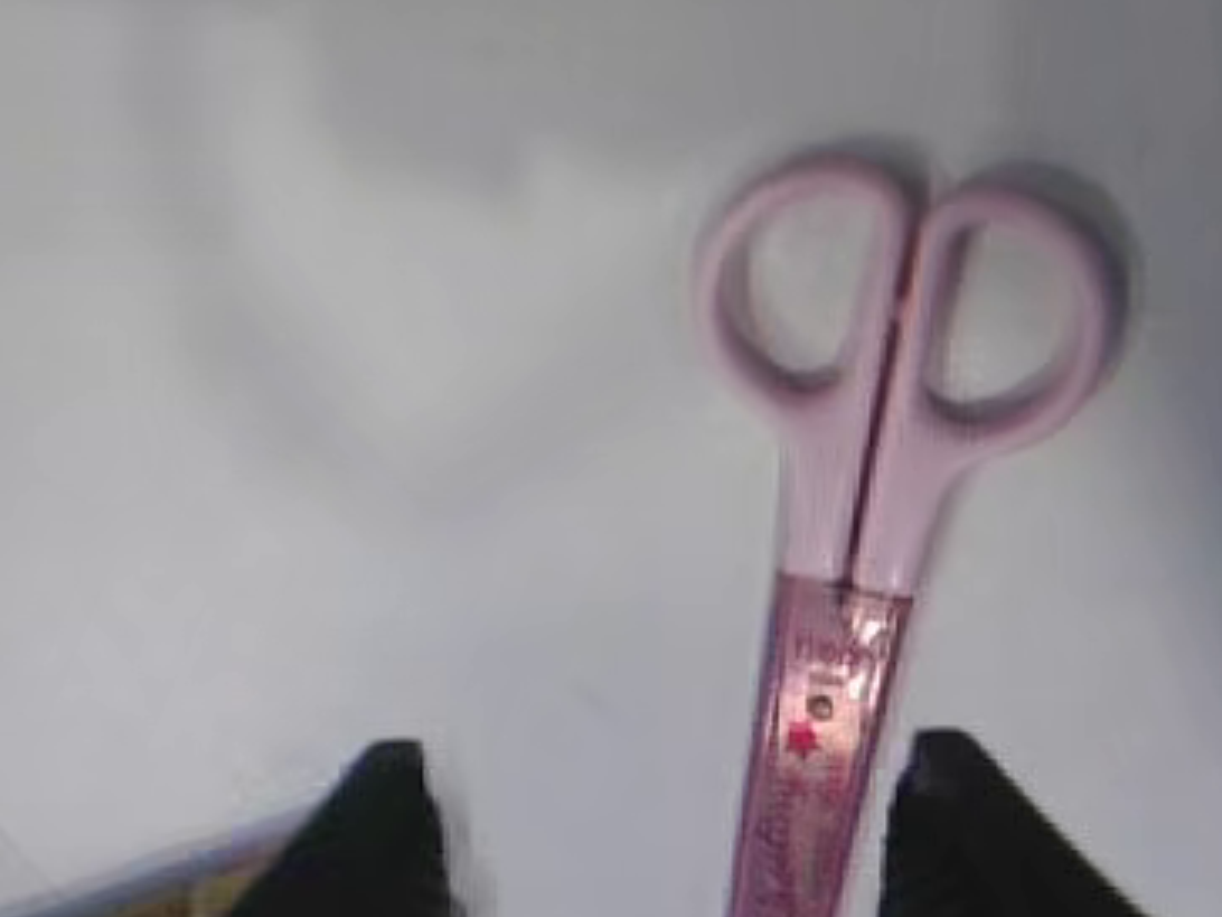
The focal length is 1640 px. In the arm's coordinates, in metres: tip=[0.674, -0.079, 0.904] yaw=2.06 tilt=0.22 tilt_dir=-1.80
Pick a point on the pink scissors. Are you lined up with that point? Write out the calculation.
Pink scissors: at (861, 606)
Spot straight below the gripper: (765, 417)
Gap right in the image: about 0.014 m
Gap up in the image: about -0.025 m
Image right, in the arm's axes = (cos(yaw), sin(yaw)) = (cos(2.06), sin(2.06)) = (-0.470, 0.883)
Image up, in the arm's axes = (-sin(yaw), cos(yaw)) = (-0.883, -0.470)
Move = gap right * image right + gap up * image up = 0.014 * (-0.470, 0.883) + (-0.025) * (-0.883, -0.470) = (0.015, 0.024) m
Target = tip + move = (0.674, -0.079) + (0.015, 0.024) = (0.689, -0.055) m
Length of the move = sqrt(0.015^2 + 0.024^2) = 0.028 m
Lined up (within 0.02 m)? 0.028 >= 0.02, so no
